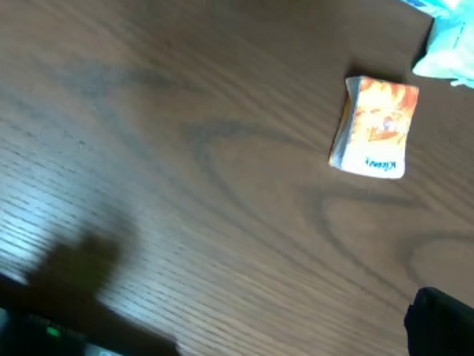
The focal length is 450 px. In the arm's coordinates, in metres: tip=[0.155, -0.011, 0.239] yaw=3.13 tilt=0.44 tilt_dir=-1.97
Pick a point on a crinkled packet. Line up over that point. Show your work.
Crinkled packet: pixel (382, 102)
Going straight down, the gripper lands at: (129, 183)
Gap right in the picture ≈ 0.187 m
Gap up in the picture ≈ 0.063 m
Picture right, in the arm's axes = (cos(yaw), sin(yaw)) = (cos(3.13), sin(3.13)) = (-1.000, 0.012)
Picture up, in the arm's axes = (-sin(yaw), cos(yaw)) = (-0.012, -1.000)
Move = gap right × picture right + gap up × picture up = 0.187 × (-1.000, 0.012) + 0.063 × (-0.012, -1.000) = (-0.188, -0.061) m
New position = tip + move = (0.155, -0.011) + (-0.188, -0.061) = (-0.033, -0.072) m
Length of the move = √((-0.188)² + (-0.061)²) = 0.198 m
Lined up to begin with (within 0.02 m)? 0.198 ≥ 0.02, so no
